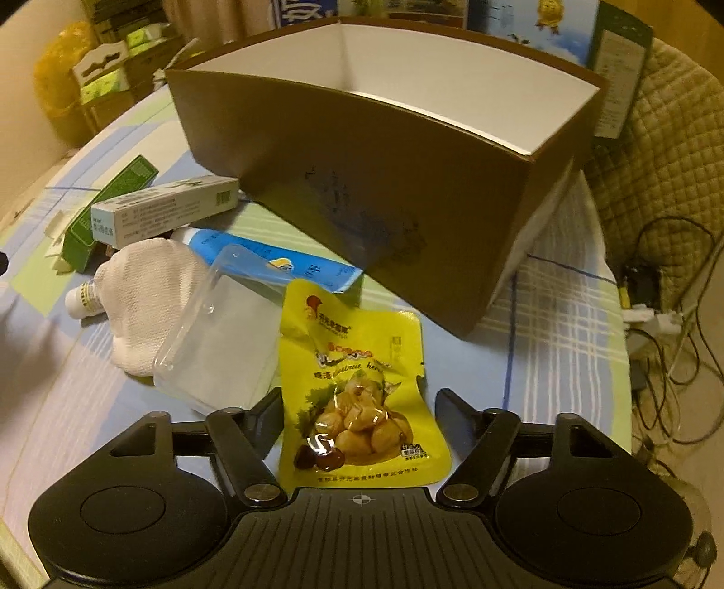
A string stretched from pixel <372, 570> to pixel <569, 104> would measure 35.6 cm.
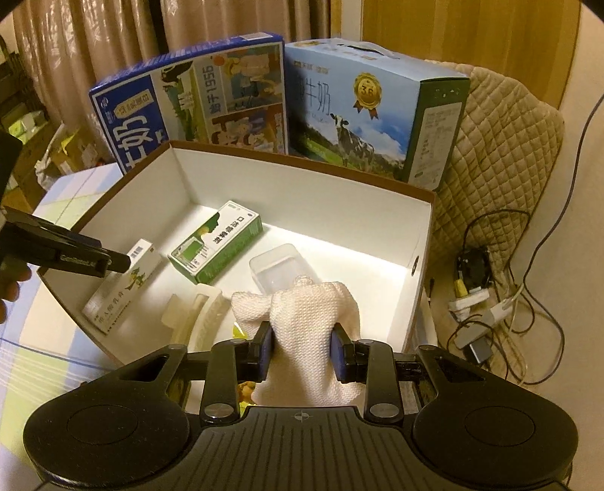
A string stretched from pixel <328, 155> to pixel <525, 247> would measure 60.6 cm.
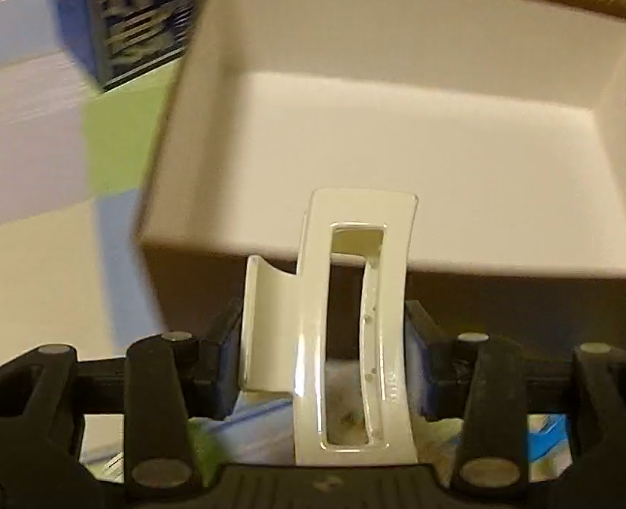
A string stretched from pixel <436, 249> to pixel <177, 266> would measure 19.6 cm.
